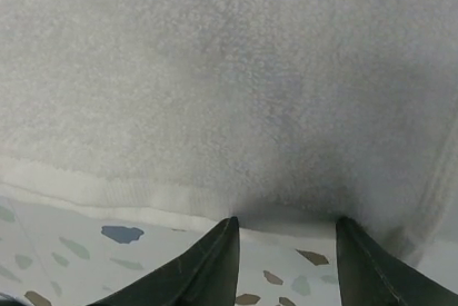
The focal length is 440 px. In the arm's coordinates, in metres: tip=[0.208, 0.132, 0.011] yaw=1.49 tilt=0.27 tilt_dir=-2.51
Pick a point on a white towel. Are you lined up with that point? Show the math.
White towel: pixel (191, 63)
Spot straight below the gripper: (289, 221)
Error right in the picture ≈ -0.028 m
Error up in the picture ≈ 0.056 m
Picture right, in the arm's axes = (cos(yaw), sin(yaw)) = (cos(1.49), sin(1.49)) = (0.081, 0.997)
Picture up, in the arm's axes = (-sin(yaw), cos(yaw)) = (-0.997, 0.081)
Move = error right × picture right + error up × picture up = -0.028 × (0.081, 0.997) + 0.056 × (-0.997, 0.081) = (-0.058, -0.023) m
Target = tip + move = (0.208, 0.132) + (-0.058, -0.023) = (0.150, 0.109) m
Distance to move = √((-0.058)² + (-0.023)²) = 0.062 m
Lined up (within 0.02 m)? 0.062 ≥ 0.02, so no
